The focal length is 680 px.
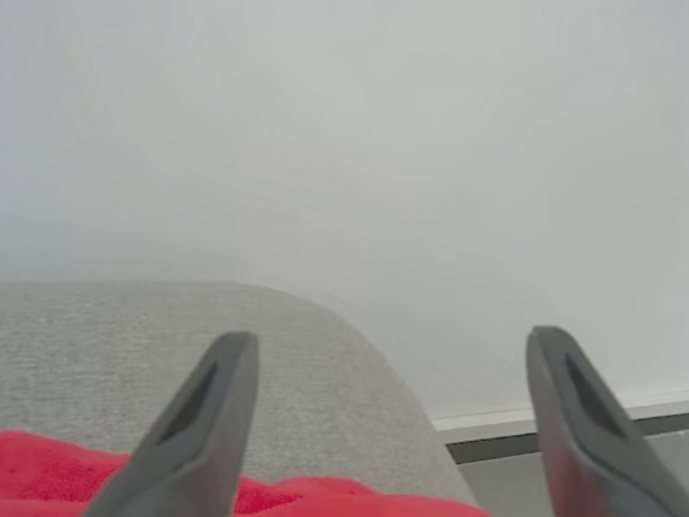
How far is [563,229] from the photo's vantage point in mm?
505

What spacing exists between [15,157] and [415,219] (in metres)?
0.239

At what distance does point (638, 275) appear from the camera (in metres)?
0.550

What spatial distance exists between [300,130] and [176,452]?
34.9 cm

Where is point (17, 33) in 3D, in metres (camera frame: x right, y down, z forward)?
(-0.158, -0.108, 0.359)

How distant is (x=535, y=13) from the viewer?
0.418m

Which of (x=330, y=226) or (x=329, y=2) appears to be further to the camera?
(x=330, y=226)

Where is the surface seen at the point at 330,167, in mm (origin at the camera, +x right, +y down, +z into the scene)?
(-8, -57, 435)

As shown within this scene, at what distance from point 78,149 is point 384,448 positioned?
240 mm

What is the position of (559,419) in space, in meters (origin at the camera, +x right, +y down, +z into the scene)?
(0.029, 0.021, 0.087)

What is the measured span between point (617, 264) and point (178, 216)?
0.342 m

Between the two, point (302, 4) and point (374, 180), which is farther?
point (374, 180)

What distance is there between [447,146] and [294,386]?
0.220 meters

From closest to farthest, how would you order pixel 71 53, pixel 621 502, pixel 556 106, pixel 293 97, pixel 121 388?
pixel 621 502 < pixel 121 388 < pixel 71 53 < pixel 293 97 < pixel 556 106

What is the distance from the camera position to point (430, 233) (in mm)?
479

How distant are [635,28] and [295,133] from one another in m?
0.230

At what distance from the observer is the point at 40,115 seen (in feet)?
1.245

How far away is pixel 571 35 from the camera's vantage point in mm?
431

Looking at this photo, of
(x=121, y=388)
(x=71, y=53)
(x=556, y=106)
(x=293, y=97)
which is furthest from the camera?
(x=556, y=106)

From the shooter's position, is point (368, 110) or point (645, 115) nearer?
point (368, 110)

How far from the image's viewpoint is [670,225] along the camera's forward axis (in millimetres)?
531

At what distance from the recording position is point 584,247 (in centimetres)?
52.1

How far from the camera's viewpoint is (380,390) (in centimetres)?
31.4
